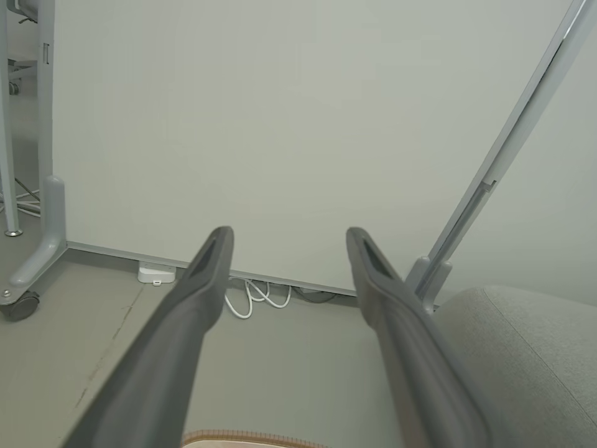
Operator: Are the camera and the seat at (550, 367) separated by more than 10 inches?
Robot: Yes.
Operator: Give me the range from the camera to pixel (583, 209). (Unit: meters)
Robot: Maybe 0.84 meters.
